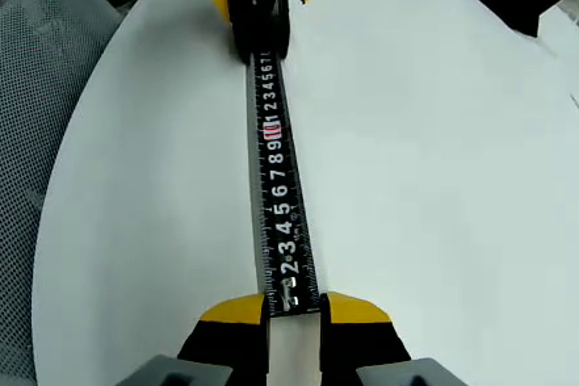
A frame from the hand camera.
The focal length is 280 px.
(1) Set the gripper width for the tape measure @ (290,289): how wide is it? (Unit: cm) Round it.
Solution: Around 2 cm across.
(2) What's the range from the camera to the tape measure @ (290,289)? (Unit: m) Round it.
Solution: It's about 0.12 m away.
